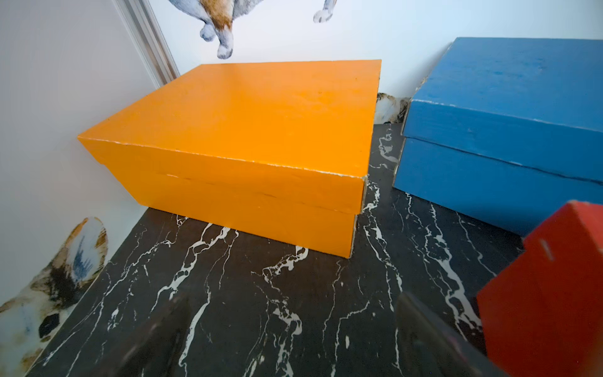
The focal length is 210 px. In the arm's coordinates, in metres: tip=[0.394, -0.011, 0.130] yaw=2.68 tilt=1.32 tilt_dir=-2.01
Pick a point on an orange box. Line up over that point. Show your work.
Orange box: pixel (241, 150)
Where the gripper would land: (308, 364)
Error right in the picture ≈ -0.049 m
Error up in the picture ≈ 0.123 m
Picture right, in the arm's axes = (cos(yaw), sin(yaw)) = (cos(2.68), sin(2.68)) = (-0.895, 0.445)
Picture up, in the arm's axes = (-sin(yaw), cos(yaw)) = (-0.445, -0.895)
Move = error right × picture right + error up × picture up = -0.049 × (-0.895, 0.445) + 0.123 × (-0.445, -0.895) = (-0.011, -0.132) m
New position = tip + move = (0.394, -0.011) + (-0.011, -0.132) = (0.383, -0.143) m
Distance to move = √((-0.011)² + (-0.132)²) = 0.132 m
Lined up before the move (within 0.02 m)? 0.132 ≥ 0.02, so no
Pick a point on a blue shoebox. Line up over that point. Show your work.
Blue shoebox: pixel (503, 128)
Where the gripper would land: (308, 364)
Error right in the picture ≈ 0.181 m
Error up in the picture ≈ 0.128 m
Picture right, in the arm's axes = (cos(yaw), sin(yaw)) = (cos(2.68), sin(2.68)) = (-0.895, 0.445)
Picture up, in the arm's axes = (-sin(yaw), cos(yaw)) = (-0.445, -0.895)
Move = error right × picture right + error up × picture up = 0.181 × (-0.895, 0.445) + 0.128 × (-0.445, -0.895) = (-0.219, -0.034) m
New position = tip + move = (0.394, -0.011) + (-0.219, -0.034) = (0.175, -0.045) m
Distance to move = √((-0.219)² + (-0.034)²) = 0.222 m
Lined up before the move (within 0.02 m)? 0.222 ≥ 0.02, so no
